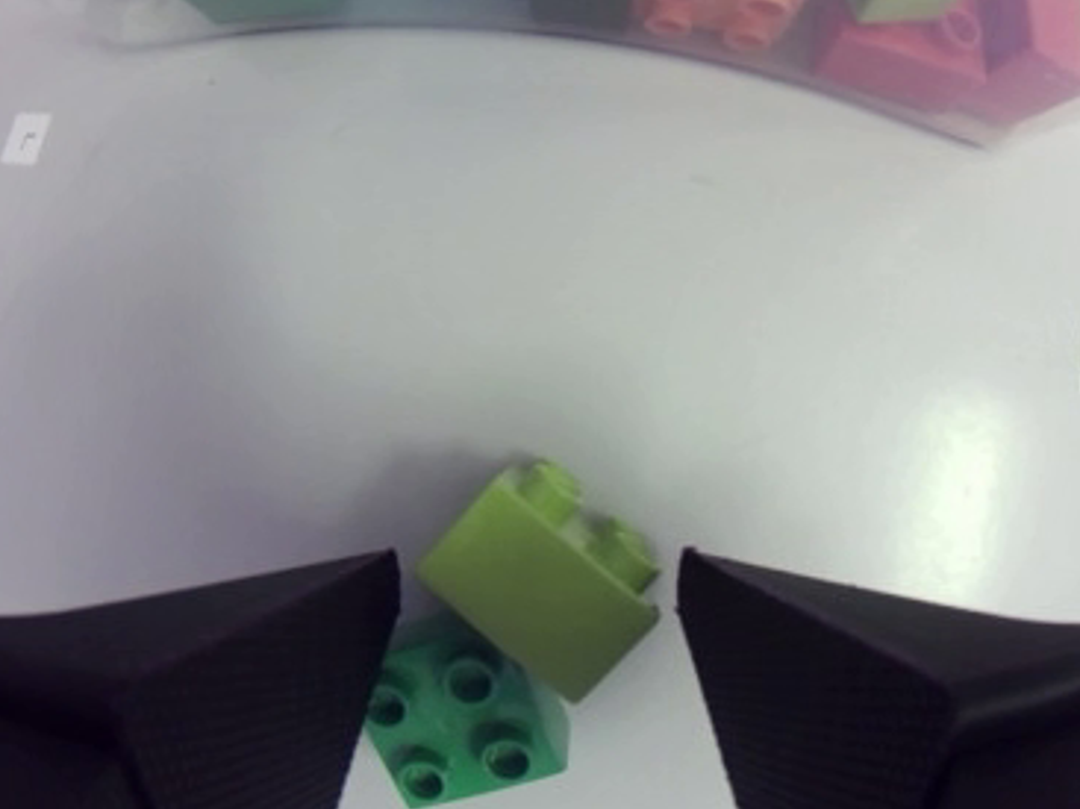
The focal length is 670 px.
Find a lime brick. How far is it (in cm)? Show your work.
Location: (540, 581)
Opposite edges: (470, 504), (631, 646)
Apparent size = √((631 - 470)² + (646 - 504)²) = 215 px
Physical size ≈ 3.5 cm
Depth = focal length × physical size / apparent size = 670 × 3.5 / 215 = 10.9 cm
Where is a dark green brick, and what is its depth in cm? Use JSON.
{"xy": [472, 716], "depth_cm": 10.6}
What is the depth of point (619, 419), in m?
0.12
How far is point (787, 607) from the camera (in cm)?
7.4
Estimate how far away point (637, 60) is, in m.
0.12
